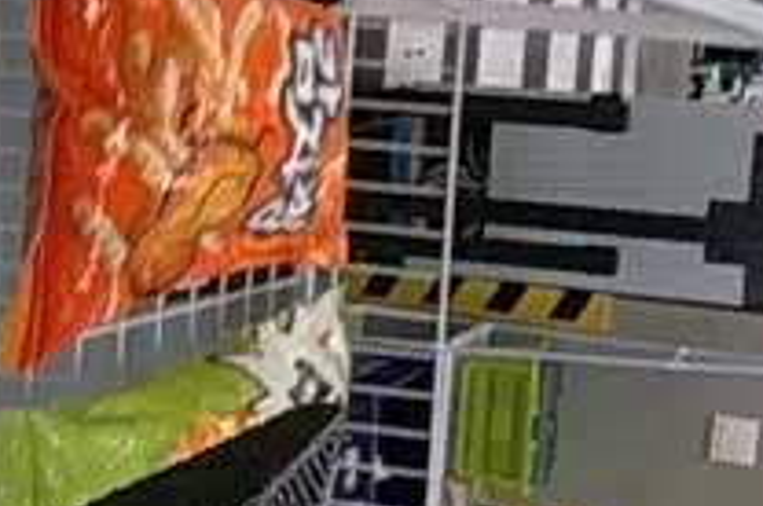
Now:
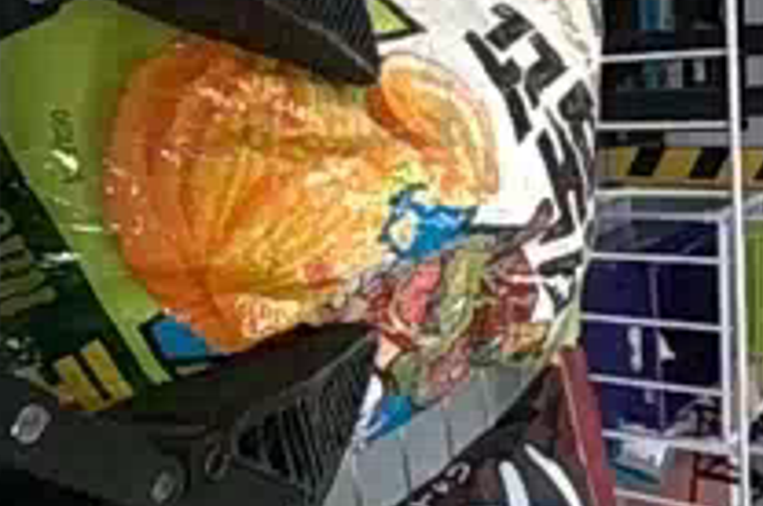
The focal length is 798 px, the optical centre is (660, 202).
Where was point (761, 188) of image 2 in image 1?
[488, 319]
